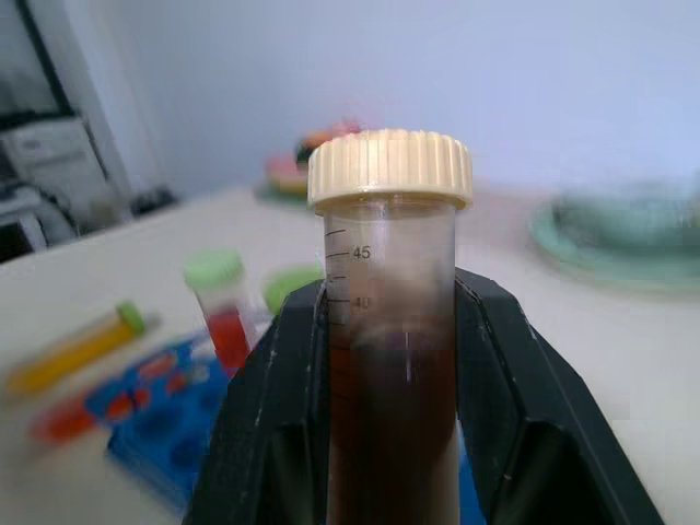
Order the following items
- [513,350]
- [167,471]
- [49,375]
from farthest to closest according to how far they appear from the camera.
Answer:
[49,375]
[167,471]
[513,350]

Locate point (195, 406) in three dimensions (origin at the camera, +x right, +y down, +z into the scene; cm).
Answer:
(-9.1, 8.5, 25.7)

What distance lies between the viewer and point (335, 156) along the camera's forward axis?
81mm

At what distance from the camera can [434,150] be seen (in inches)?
3.18

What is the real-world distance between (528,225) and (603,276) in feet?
0.432

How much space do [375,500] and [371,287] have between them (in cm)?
4.1

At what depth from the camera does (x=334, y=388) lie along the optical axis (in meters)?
0.087

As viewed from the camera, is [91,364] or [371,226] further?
[91,364]

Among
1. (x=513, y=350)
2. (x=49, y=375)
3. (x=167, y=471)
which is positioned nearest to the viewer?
(x=513, y=350)

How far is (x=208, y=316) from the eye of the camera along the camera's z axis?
0.265m

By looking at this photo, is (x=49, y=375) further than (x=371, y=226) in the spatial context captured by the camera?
Yes

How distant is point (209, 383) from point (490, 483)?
238 millimetres

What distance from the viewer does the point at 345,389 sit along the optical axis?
8.5 cm

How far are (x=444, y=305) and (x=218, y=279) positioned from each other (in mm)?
190

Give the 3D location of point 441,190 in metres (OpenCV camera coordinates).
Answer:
(0.017, -0.013, 0.080)

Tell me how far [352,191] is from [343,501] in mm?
61

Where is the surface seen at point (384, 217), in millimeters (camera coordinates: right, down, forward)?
(7, -8, 81)

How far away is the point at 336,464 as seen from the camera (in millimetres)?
87

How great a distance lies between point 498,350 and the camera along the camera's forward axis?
6.8 cm

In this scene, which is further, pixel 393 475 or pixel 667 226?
pixel 667 226

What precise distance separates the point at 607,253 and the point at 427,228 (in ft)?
1.362

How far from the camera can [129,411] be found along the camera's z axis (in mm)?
261

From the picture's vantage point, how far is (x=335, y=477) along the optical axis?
0.088m
